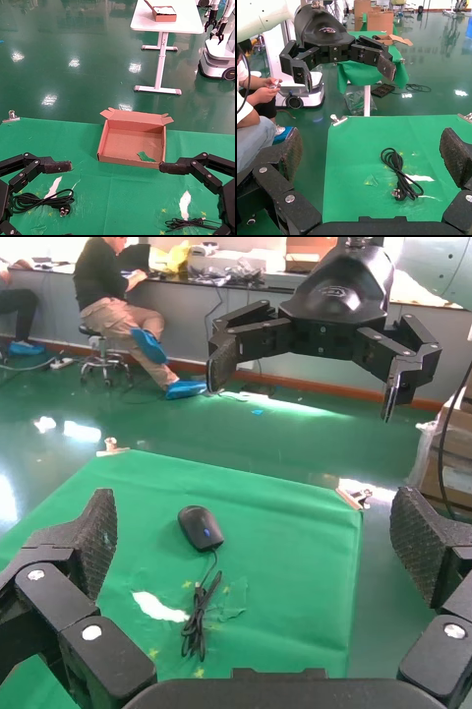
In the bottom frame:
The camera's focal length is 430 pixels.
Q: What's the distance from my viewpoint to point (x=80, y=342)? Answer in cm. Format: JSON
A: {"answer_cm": 302}
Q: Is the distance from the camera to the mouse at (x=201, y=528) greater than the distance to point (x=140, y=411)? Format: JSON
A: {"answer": false}
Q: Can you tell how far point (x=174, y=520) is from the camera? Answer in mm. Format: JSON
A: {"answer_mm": 771}
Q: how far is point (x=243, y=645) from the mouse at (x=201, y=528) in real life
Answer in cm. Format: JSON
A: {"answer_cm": 22}
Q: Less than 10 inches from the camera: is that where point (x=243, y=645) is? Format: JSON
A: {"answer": false}
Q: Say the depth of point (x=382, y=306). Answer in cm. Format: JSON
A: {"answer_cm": 29}
